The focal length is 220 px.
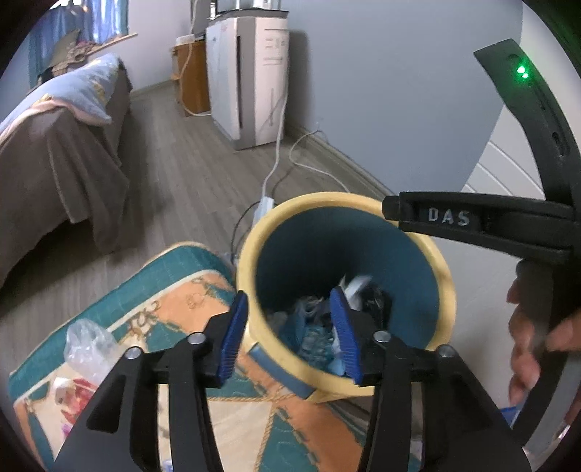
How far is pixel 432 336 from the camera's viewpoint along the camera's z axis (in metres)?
0.194

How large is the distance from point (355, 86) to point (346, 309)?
2.328 ft

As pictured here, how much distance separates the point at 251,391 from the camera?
6.67 inches

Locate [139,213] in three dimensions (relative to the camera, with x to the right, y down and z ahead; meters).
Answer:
(-0.507, -0.088, 0.622)

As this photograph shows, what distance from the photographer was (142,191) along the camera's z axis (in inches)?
27.19

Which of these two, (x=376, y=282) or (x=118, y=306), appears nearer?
(x=118, y=306)

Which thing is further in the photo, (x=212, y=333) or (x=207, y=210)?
(x=207, y=210)

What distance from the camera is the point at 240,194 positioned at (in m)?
0.695

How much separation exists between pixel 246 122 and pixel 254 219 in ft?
1.473

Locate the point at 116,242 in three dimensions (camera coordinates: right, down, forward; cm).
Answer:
(-53.6, 0.9, 53.5)

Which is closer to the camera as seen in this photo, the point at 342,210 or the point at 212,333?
the point at 212,333

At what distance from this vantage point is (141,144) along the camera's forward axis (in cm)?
93.8

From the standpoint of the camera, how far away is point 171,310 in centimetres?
21.2

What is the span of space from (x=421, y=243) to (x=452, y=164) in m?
0.329

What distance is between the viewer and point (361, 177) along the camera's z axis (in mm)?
715

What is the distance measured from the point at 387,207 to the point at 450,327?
0.164 metres

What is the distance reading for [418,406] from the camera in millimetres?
326
